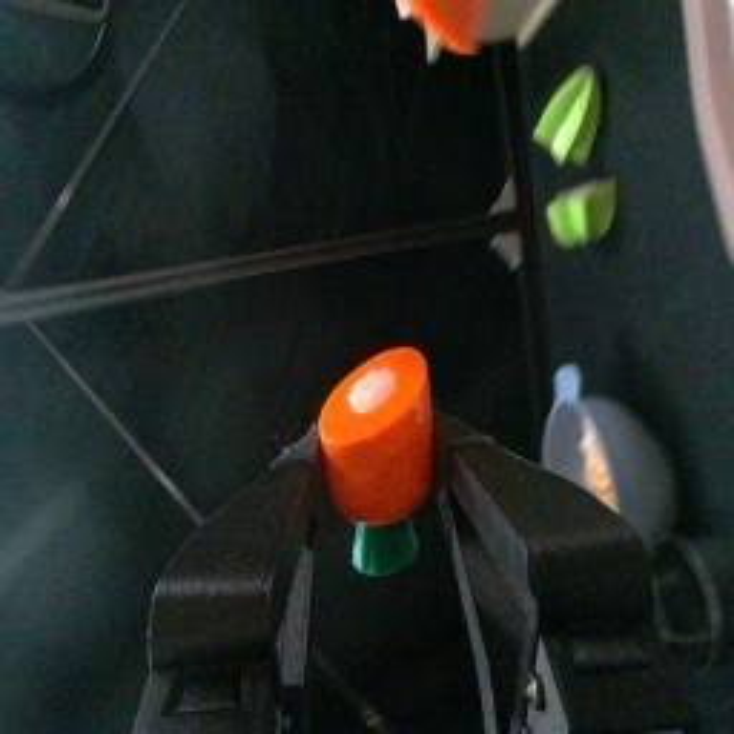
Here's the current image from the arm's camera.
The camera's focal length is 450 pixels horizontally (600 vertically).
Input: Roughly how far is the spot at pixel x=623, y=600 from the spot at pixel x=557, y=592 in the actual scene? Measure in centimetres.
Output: 1.1
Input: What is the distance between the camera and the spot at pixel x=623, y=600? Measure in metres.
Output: 0.072
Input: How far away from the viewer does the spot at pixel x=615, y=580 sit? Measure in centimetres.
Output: 7.2
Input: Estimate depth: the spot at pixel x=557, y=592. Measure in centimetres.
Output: 7.2
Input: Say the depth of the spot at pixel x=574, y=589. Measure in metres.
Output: 0.072
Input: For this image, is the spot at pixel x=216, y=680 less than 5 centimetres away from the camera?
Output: No
